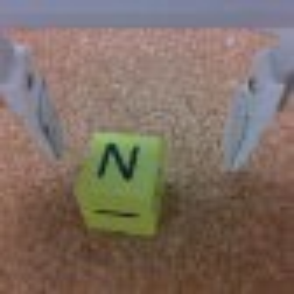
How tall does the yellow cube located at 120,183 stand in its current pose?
1.3 in.

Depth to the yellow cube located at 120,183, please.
6.3 in.

